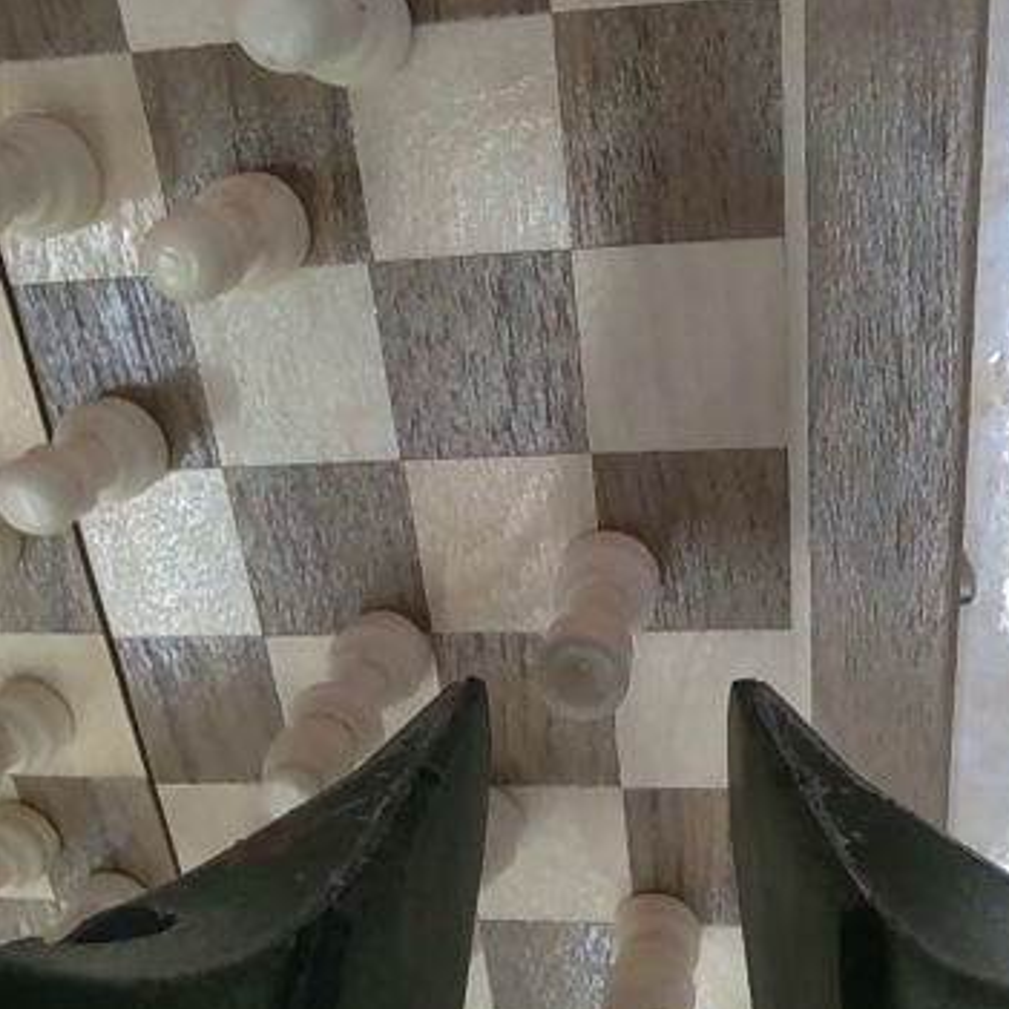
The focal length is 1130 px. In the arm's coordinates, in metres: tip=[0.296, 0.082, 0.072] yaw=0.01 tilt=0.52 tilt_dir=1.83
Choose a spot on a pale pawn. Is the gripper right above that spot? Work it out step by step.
Pale pawn: pixel (104, 455)
Spot straight below the gripper: (615, 688)
Gap right in the image ≈ -0.080 m
Gap up in the image ≈ 0.025 m
Image right, in the arm's axes = (cos(yaw), sin(yaw)) = (cos(0.01), sin(0.01)) = (1.000, 0.010)
Image up, in the arm's axes = (-sin(yaw), cos(yaw)) = (-0.010, 1.000)
Move = gap right × image right + gap up × image up = -0.080 × (1.000, 0.010) + 0.025 × (-0.010, 1.000) = (-0.080, 0.024) m
Goal = tip + move = (0.296, 0.082) + (-0.080, 0.024) = (0.216, 0.106) m
Length of the move = √((-0.080)² + 0.024²) = 0.084 m
Lined up (within 0.02 m)? 0.084 ≥ 0.02, so no
